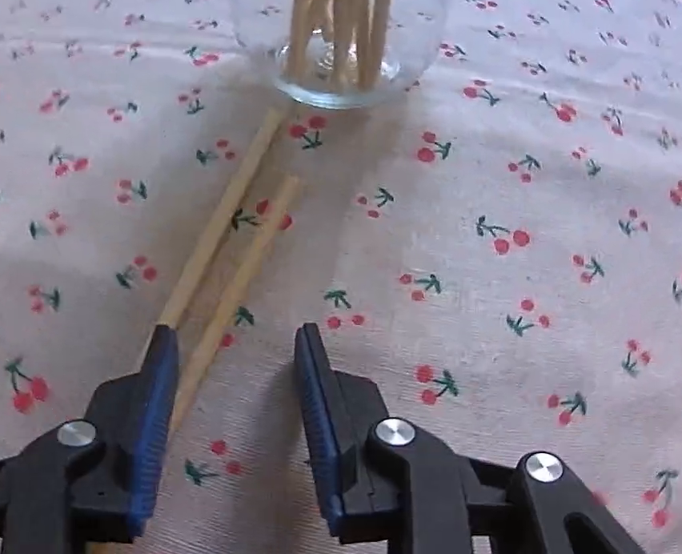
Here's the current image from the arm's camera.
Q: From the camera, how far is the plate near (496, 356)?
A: I can't see the plate here.
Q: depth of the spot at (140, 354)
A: The spot at (140, 354) appears at a camera distance of 0.128 metres.
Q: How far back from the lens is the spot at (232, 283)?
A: The depth at the spot at (232, 283) is 0.142 metres.
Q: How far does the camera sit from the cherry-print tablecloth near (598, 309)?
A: The camera sees the cherry-print tablecloth near (598, 309) at a depth of 0.145 metres.
